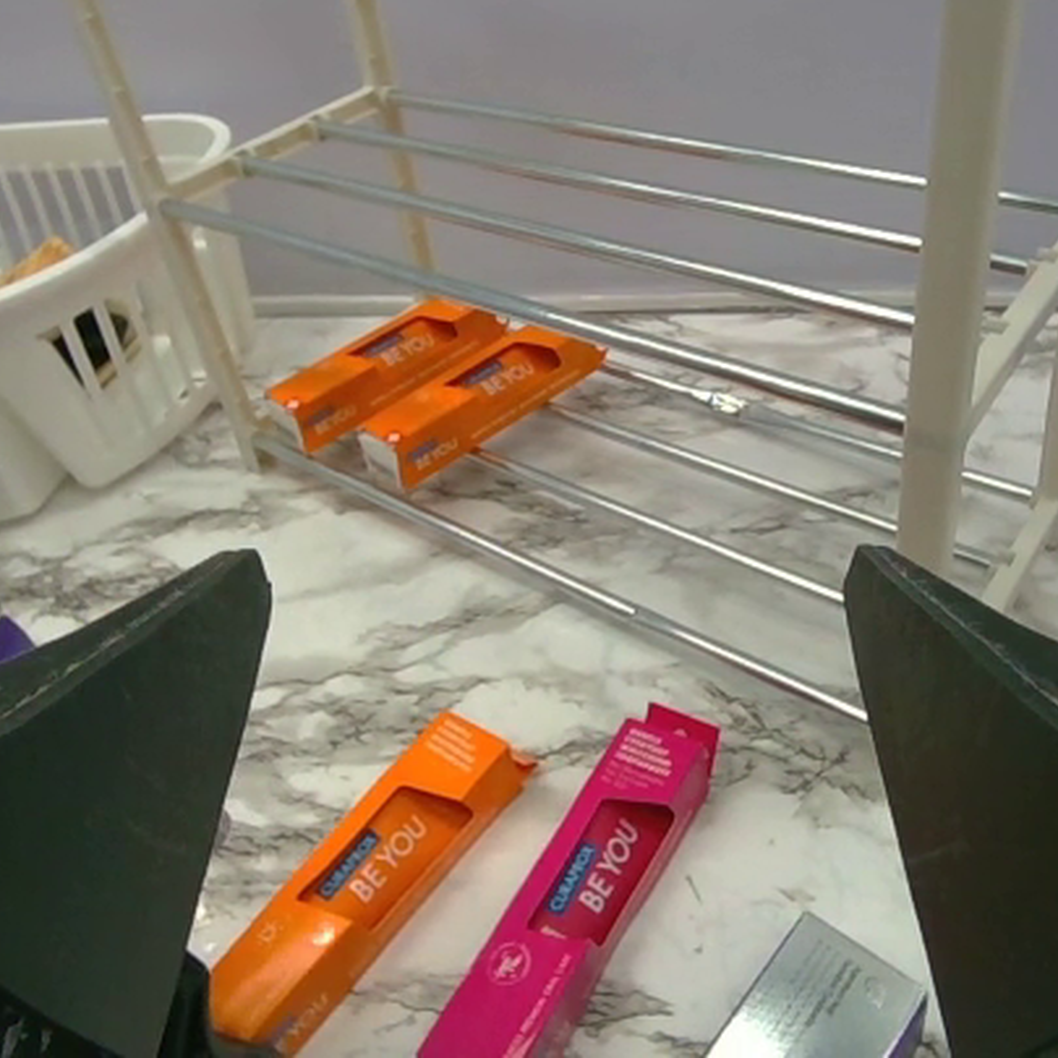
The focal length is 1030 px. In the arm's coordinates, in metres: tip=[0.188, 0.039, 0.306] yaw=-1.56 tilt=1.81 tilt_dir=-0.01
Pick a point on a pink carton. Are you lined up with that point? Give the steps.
Pink carton: pixel (518, 1004)
Going straight down, the gripper lands: below the picture
Offset right in the picture ~ -0.048 m
Offset up in the picture ~ 0.061 m
Picture right, in the arm's axes = (cos(yaw), sin(yaw)) = (cos(-1.56), sin(-1.56)) = (0.011, -1.000)
Picture up, in the arm's axes = (-sin(yaw), cos(yaw)) = (1.000, 0.011)
Move = offset right * picture right + offset up * picture up = -0.048 * (0.011, -1.000) + 0.061 * (1.000, 0.011) = (0.060, 0.049) m
New position = tip + move = (0.188, 0.039) + (0.060, 0.049) = (0.248, 0.088) m
Distance to move = sqrt(0.060**2 + 0.049**2) = 0.077 m
Lined up (within 0.02 m)? 0.077 >= 0.02, so no
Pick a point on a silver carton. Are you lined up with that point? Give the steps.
Silver carton: pixel (826, 999)
Going straight down, the gripper lands: below the picture
Offset right in the picture ~ 0.057 m
Offset up in the picture ~ 0.052 m
Picture right, in the arm's axes = (cos(yaw), sin(yaw)) = (cos(-1.56), sin(-1.56)) = (0.011, -1.000)
Picture up, in the arm's axes = (-sin(yaw), cos(yaw)) = (1.000, 0.011)
Move = offset right * picture right + offset up * picture up = 0.057 * (0.011, -1.000) + 0.052 * (1.000, 0.011) = (0.053, -0.056) m
New position = tip + move = (0.188, 0.039) + (0.053, -0.056) = (0.241, -0.017) m
Distance to move = sqrt(0.053**2 + (-0.056)**2) = 0.077 m
Lined up (within 0.02 m)? 0.077 >= 0.02, so no
